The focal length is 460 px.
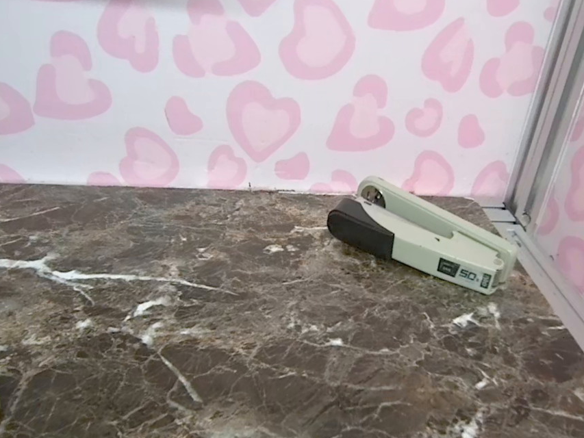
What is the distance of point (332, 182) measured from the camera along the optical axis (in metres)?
0.509

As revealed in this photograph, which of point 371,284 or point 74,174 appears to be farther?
point 74,174

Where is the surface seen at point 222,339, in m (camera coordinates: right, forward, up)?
(-0.043, 0.296, -0.072)

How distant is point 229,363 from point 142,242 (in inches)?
5.83

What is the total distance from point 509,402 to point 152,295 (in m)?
0.242

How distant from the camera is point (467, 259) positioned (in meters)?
0.334

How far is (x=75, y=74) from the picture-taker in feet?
1.504

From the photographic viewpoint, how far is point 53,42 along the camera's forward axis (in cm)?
44.7

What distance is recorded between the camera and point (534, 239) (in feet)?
1.570

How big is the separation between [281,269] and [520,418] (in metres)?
0.192

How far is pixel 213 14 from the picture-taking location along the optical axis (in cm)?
43.8

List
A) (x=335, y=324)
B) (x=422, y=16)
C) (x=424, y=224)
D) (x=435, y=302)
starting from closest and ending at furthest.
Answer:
1. (x=335, y=324)
2. (x=435, y=302)
3. (x=424, y=224)
4. (x=422, y=16)

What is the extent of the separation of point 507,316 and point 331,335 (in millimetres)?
132

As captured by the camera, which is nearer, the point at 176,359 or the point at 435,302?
the point at 176,359

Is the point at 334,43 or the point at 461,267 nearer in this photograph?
the point at 461,267

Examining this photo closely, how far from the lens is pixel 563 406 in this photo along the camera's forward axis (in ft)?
0.826

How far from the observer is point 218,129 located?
483mm

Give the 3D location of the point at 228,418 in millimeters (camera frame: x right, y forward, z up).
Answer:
(-33, 246, -100)

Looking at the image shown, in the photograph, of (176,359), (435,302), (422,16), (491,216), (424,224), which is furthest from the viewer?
(491,216)

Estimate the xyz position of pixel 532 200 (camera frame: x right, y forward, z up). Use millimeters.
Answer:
(272, 495, 19)

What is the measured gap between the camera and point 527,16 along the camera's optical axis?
0.439 meters

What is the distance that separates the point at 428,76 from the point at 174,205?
27.4 cm

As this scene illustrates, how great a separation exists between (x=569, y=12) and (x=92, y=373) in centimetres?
48.8
